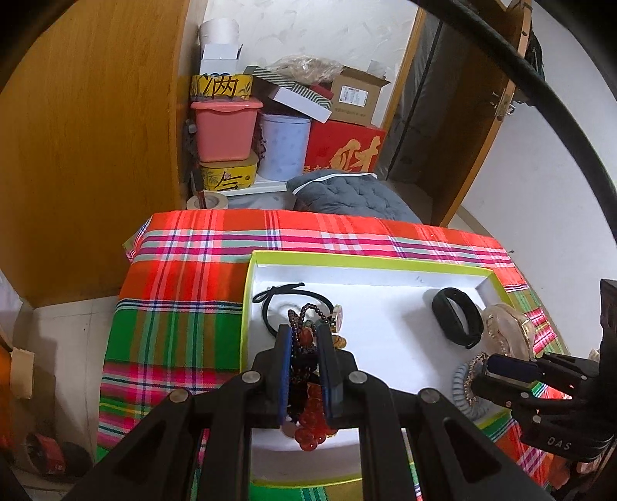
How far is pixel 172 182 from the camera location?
456 millimetres

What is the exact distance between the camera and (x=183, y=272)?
0.595 ft

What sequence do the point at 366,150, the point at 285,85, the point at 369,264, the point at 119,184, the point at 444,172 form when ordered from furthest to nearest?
the point at 444,172 > the point at 366,150 > the point at 285,85 > the point at 119,184 > the point at 369,264

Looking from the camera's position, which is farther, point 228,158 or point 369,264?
point 228,158

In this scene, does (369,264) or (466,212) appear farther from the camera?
(466,212)

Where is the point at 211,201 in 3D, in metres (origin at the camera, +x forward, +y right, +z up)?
(0.691, -0.300, 0.214)

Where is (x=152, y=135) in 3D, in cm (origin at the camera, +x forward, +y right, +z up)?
(34.9, -31.2, 27.1)

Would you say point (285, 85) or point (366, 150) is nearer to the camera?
point (285, 85)

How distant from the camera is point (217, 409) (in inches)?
2.37

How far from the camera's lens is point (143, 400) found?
0.11m

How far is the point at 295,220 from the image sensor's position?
25.2 cm

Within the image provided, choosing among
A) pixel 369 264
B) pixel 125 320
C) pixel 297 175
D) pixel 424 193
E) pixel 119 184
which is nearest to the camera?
pixel 125 320

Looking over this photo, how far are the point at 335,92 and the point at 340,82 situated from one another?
1.91 inches

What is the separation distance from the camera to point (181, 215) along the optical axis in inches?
8.97

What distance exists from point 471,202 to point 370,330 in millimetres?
1984

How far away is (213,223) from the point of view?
228 mm

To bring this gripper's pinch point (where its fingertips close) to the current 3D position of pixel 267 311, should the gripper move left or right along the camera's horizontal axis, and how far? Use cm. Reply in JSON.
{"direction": "left", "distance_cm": 2.8}

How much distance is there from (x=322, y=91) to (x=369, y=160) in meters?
0.45

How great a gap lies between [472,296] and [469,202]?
73.26 inches

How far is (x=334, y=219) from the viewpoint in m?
0.27

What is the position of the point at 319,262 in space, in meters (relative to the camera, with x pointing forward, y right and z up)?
(0.185, 0.010, 0.005)

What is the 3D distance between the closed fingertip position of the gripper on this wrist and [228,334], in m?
0.06

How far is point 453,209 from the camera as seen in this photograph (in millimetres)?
1018

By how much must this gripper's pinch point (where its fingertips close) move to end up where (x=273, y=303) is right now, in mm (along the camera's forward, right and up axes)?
(44, -24, 9)

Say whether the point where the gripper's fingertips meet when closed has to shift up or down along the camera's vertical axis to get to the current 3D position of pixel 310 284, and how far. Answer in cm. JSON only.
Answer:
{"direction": "up", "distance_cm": 2.2}

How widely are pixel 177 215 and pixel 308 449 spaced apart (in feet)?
0.80

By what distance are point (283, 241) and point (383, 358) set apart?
0.14 meters
